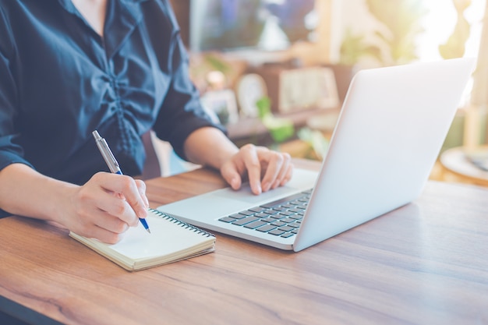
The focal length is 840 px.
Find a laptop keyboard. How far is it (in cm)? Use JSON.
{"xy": [274, 216], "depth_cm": 101.7}
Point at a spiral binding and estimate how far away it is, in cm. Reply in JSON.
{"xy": [182, 223], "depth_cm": 97.8}
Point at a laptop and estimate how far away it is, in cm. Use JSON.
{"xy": [351, 161], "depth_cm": 91.2}
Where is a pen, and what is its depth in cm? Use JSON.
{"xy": [112, 164], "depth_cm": 97.4}
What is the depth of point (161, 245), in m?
0.917
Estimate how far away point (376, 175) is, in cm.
98.2
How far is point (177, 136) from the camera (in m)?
1.426
